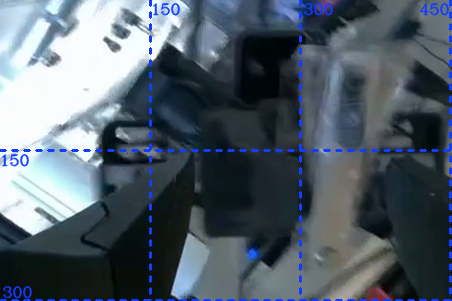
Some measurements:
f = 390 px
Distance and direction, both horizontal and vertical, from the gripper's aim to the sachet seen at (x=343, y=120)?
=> 1.4 cm to the right, then 1.6 cm up
